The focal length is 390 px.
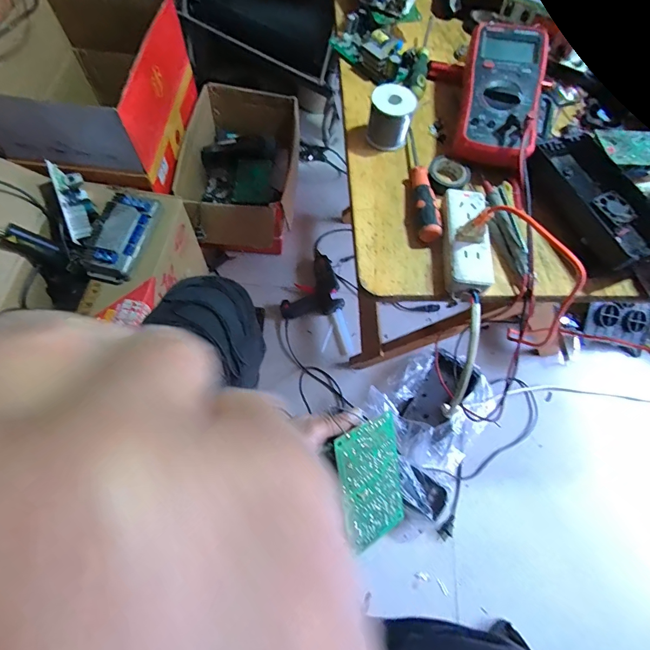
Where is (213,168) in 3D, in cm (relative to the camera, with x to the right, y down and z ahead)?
(-30.3, -42.3, 105.3)

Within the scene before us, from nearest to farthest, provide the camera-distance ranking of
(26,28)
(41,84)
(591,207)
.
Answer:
1. (591,207)
2. (26,28)
3. (41,84)

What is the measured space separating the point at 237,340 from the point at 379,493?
0.788ft

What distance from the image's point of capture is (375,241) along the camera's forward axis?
0.429 meters

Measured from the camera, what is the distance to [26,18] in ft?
2.310

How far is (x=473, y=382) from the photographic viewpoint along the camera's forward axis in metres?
0.881

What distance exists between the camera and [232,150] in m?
1.025

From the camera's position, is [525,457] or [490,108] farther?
[525,457]

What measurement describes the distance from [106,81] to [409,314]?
38.72 inches

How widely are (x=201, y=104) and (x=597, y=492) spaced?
1.337 meters

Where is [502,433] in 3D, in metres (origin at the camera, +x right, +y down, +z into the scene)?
(0.410, 0.250, 0.896)

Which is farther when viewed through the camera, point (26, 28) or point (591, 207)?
point (26, 28)

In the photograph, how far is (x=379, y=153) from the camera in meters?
0.487

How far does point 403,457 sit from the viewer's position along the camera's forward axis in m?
0.768

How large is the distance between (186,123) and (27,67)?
30.7 centimetres

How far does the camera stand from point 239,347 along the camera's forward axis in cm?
44.9

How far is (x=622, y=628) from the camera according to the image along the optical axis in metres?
0.760

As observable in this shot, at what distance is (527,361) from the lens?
0.981 meters

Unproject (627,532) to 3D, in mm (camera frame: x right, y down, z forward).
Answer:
(660, 454, 847)

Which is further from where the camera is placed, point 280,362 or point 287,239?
point 287,239

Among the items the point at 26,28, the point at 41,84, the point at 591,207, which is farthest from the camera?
the point at 41,84

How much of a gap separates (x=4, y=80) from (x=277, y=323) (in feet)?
2.346

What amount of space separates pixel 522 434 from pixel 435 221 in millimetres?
683
